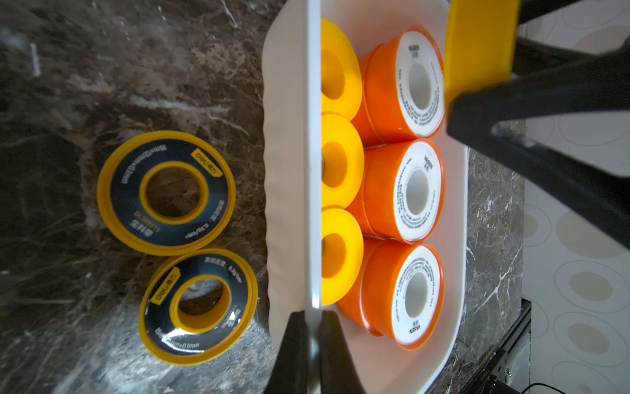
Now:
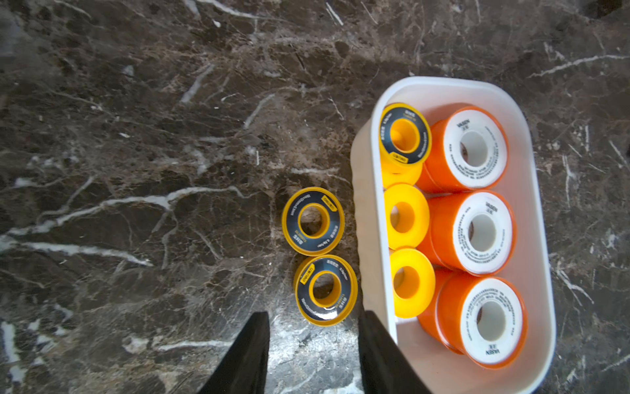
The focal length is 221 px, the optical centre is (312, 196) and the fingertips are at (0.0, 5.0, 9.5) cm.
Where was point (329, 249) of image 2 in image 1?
[208, 239]
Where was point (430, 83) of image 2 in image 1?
out of view
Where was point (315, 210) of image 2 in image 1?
[186, 174]
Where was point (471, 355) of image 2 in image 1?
[397, 339]
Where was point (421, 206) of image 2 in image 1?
[356, 152]
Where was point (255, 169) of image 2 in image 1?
[31, 84]
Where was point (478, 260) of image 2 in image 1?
[412, 225]
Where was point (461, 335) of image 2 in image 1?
[391, 318]
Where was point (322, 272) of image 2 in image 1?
[195, 278]
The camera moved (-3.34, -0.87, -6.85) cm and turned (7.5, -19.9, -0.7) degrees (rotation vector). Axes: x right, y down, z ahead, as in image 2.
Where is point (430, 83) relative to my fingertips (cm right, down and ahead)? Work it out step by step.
Match in image 1: out of view, so can't triangulate
Estimated depth ≈ 18.0 cm
Right of the camera ≈ 9.7 cm
Down from the camera ≈ -8.7 cm
From the fingertips = (right, down, depth) − fingertips = (9.7, -8.7, 18.0) − (0.0, 5.0, 9.5) = (9.7, -13.7, 8.5) cm
Between the fingers? no
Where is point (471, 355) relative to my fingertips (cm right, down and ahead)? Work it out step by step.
Match in image 1: (397, 339)
Lens distortion: small
Without the rotation = (397, 339) rotated by (-7.5, 19.9, 0.7) degrees = (520, 432)
Parallax in y = 432 − 355 = 77 px
Pixels from centre = 432 − 196 = 236 px
Depth = (focal length × move down − pixels from centre × move ahead) ÷ parallax = (221 × (-0.87) − 236 × (-6.85)) ÷ 77 = (-192.27 − (-1616.6)) ÷ 77 = 1424.33 ÷ 77 = 18.5 cm
Right of the camera ≈ 13.4 cm
Down from the camera ≈ 12.5 cm
From the fingertips = (right, down, depth) − fingertips = (13.4, 12.5, 18.5) − (0.0, 5.0, 9.5) = (13.4, 7.5, 9.0) cm
Between the fingers? no
